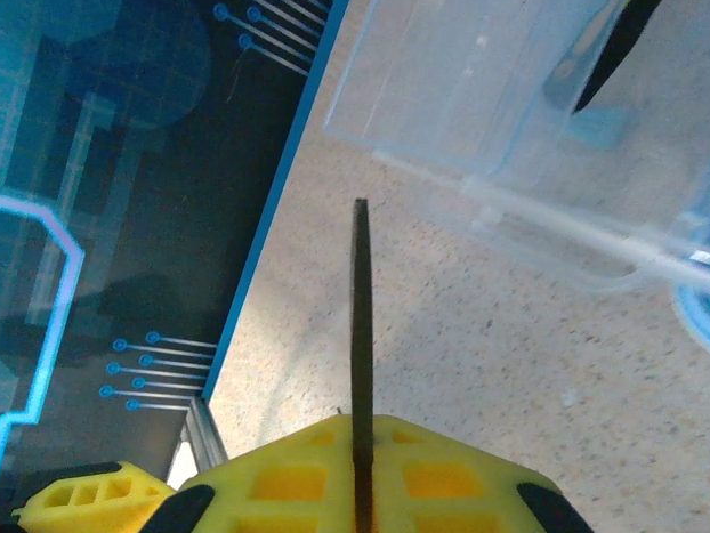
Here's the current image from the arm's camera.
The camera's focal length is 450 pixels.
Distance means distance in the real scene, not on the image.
The Euclidean distance from pixel (416,431) to pixel (11,455) measures 73.2 cm.
The actual distance between pixel (230,153) and pixel (232,93) is close to 7.9 cm.
From the lens, pixel (416,431) is about 8.0 cm away.
Pixel (686,99) lies at a distance from pixel (190,465) of about 69.0 cm.
Comparing pixel (74,144) and pixel (230,153), the more distant object is pixel (230,153).
From the lens, pixel (686,99) is about 20.7 cm away.
